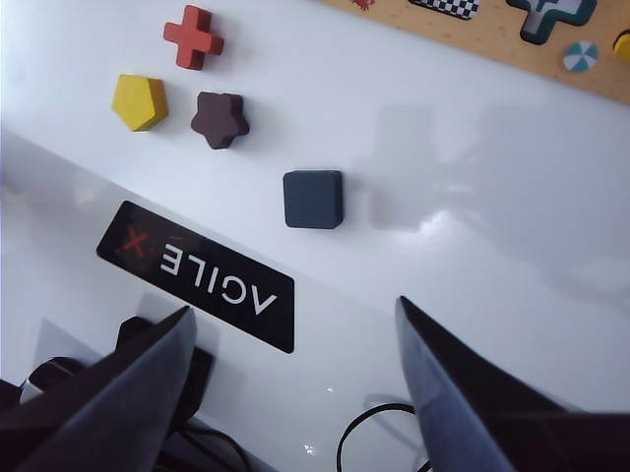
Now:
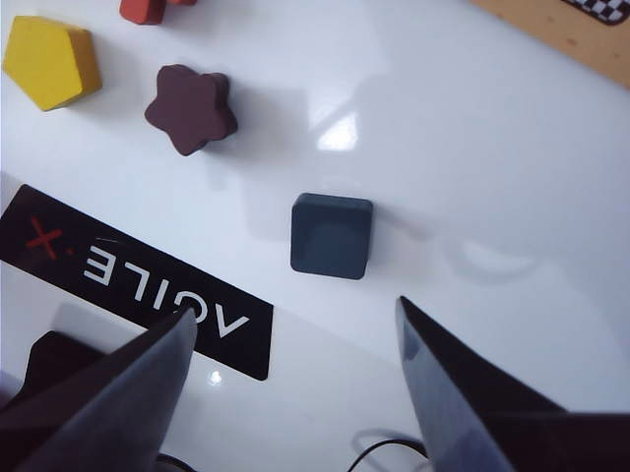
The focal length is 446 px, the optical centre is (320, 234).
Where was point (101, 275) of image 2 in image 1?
[172, 267]
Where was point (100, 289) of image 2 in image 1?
[171, 279]
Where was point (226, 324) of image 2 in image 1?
[260, 303]
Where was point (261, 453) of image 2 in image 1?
[294, 429]
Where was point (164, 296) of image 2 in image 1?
[215, 281]
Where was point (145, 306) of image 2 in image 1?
[202, 291]
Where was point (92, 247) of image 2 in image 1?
[166, 245]
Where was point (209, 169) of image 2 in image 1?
[232, 162]
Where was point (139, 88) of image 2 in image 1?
[189, 112]
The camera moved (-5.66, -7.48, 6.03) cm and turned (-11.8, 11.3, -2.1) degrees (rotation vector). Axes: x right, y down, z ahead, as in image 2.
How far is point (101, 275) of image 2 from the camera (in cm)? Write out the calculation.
Same point in image 1: (172, 267)
Lens distortion: small
Corrected for the turn = (172, 267) rotated by (11.8, -11.3, 2.1) degrees = (65, 165)
Disparity in y = 165 - 275 = -110 px
Pixels from centre = 165 - 234 = -69 px
Depth = (focal length · move down - pixels from centre · move ahead) / disparity = (446 · (-7.48) - (-69) · 6.03) / (-110) = (-3336.08 - (-416.07)) / (-110) = -2920.01 / (-110) = 26.5 cm
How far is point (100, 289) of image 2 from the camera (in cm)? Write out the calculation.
Same point in image 1: (171, 279)
Lens distortion: small
Corrected for the turn = (171, 279) rotated by (11.8, -11.3, 2.1) degrees = (64, 179)
Disparity in y = 179 - 289 = -110 px
Pixels from centre = 179 - 234 = -55 px
Depth = (focal length · move down - pixels from centre · move ahead) / disparity = (446 · (-7.48) - (-55) · 6.03) / (-110) = (-3336.08 - (-331.65)) / (-110) = -3004.43 / (-110) = 27.3 cm
